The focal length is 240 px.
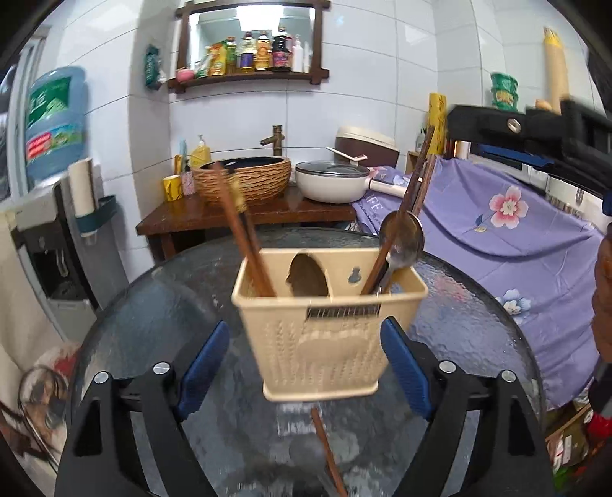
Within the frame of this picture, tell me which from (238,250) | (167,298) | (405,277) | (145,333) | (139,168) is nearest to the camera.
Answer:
(405,277)

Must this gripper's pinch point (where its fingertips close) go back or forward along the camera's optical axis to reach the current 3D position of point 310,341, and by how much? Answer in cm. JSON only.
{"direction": "forward", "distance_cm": 4.2}

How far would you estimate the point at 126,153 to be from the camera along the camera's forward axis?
59.4 centimetres

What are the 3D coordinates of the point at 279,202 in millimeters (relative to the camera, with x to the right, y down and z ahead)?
(-97, -200, 844)

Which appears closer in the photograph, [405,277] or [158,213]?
[405,277]

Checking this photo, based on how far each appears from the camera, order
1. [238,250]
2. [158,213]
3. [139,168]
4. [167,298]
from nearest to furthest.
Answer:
[167,298] < [238,250] < [139,168] < [158,213]

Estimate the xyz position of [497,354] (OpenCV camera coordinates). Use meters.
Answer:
(0.309, 0.158, 0.259)

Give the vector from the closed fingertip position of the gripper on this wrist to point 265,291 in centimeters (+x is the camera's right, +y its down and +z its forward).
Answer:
(-3.6, -0.4, 7.5)

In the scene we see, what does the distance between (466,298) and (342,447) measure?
36.8 centimetres

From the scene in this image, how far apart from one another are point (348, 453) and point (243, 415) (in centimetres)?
12.1

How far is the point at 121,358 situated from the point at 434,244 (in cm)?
86.4

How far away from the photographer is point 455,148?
0.866m

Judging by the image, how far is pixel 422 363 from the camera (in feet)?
0.250

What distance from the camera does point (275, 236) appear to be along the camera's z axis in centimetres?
60.3

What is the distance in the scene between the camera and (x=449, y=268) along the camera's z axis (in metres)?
0.480

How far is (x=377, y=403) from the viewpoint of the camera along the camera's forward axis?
22.6 centimetres

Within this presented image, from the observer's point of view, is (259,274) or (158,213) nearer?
(259,274)

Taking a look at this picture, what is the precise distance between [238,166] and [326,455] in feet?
3.481

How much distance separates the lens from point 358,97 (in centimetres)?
99.4

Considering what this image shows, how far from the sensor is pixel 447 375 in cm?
6.6

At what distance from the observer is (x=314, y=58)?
830mm

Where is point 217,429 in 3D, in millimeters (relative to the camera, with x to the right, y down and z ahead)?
(-96, 188, 190)

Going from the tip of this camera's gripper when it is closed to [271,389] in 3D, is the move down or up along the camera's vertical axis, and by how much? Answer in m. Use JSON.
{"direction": "down", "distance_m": 0.109}

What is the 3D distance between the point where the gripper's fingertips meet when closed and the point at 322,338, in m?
0.051

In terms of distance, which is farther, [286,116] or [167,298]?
[286,116]

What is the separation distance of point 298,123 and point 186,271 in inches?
36.38

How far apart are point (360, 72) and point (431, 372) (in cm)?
133.5
